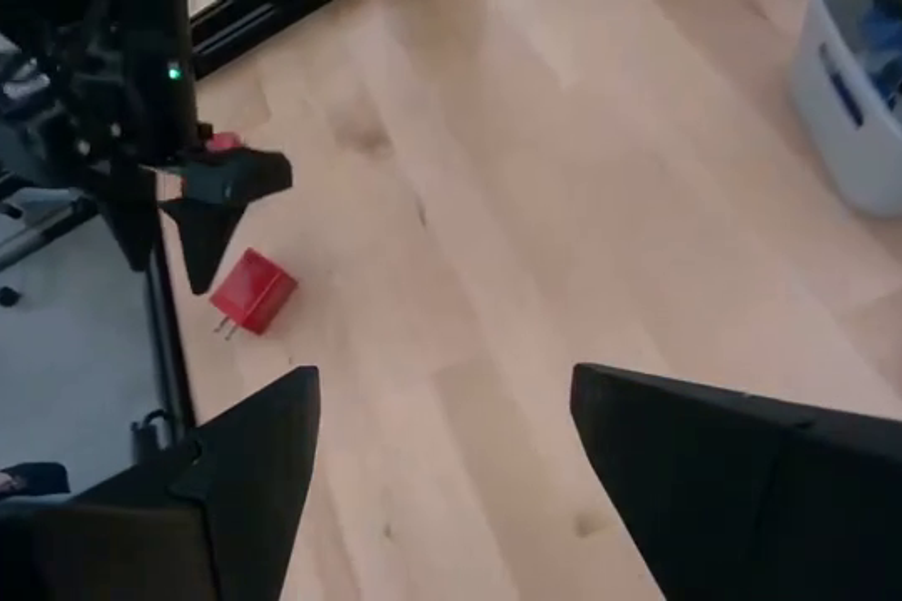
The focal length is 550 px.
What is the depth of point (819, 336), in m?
0.31
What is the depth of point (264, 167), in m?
0.30
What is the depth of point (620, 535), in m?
0.31
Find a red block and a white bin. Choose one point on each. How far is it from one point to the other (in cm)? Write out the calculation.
Red block: pixel (249, 297), depth ≈ 42.8 cm
White bin: pixel (881, 161), depth ≈ 28.6 cm
Offset in the image plane ≈ 38.0 cm
Depth offset = 42.8 - 28.6 = 14.2 cm
Straight-line distance = √(offset in the image plane² + depth offset²) = √(38.0² + 14.2²) = 40.6 cm
